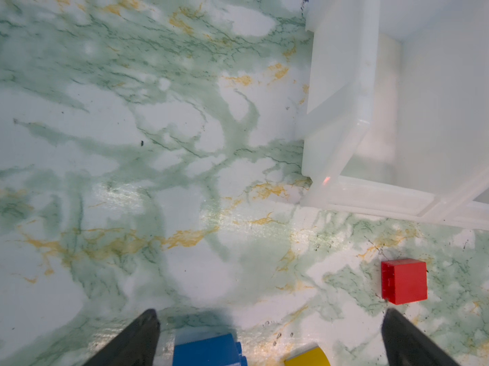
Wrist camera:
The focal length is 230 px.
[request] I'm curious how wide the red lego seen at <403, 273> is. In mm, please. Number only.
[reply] 41
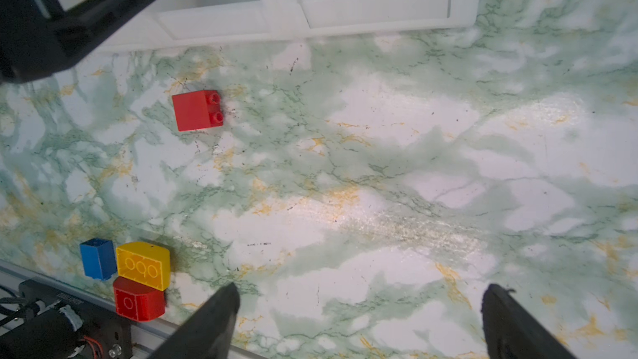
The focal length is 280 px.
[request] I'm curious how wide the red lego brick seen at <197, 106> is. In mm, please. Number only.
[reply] 31
